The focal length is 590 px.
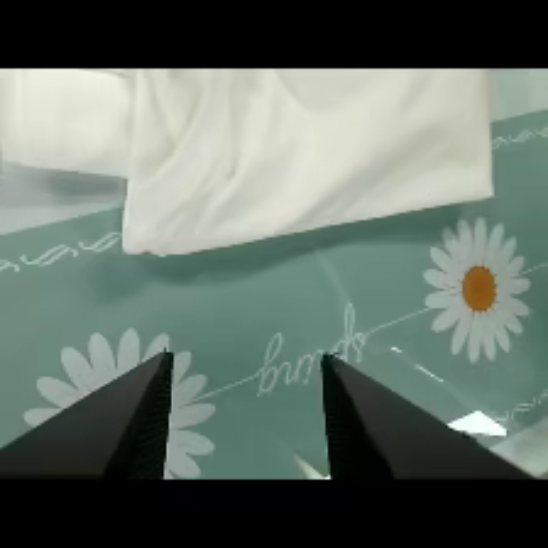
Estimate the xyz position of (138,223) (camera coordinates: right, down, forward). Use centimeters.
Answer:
(-7.0, -3.6, 35.3)

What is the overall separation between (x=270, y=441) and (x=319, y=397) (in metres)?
0.05

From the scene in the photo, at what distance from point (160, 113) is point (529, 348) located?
0.37m

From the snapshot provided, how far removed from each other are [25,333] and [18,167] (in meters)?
0.10

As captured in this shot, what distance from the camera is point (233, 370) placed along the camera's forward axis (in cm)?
39.3

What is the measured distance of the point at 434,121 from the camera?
44.4 centimetres

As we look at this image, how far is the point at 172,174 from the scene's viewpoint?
38.1 centimetres

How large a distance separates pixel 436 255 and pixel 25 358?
316 millimetres

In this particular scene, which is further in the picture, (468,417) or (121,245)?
(468,417)

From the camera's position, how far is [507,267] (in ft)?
1.65

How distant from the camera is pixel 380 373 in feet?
1.46

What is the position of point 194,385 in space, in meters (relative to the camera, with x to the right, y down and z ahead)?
(-0.039, 0.066, 0.381)

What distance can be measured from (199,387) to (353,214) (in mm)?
162

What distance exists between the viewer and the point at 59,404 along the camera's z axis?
1.138ft

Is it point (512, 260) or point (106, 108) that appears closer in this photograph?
point (106, 108)

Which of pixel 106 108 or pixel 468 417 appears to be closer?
pixel 106 108

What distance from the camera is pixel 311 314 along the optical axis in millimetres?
422

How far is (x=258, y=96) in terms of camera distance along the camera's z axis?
0.41m

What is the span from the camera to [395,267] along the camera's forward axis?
455 millimetres

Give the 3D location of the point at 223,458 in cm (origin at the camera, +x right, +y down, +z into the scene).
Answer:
(-2.1, 11.5, 38.7)

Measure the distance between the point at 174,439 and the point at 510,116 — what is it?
39.2cm
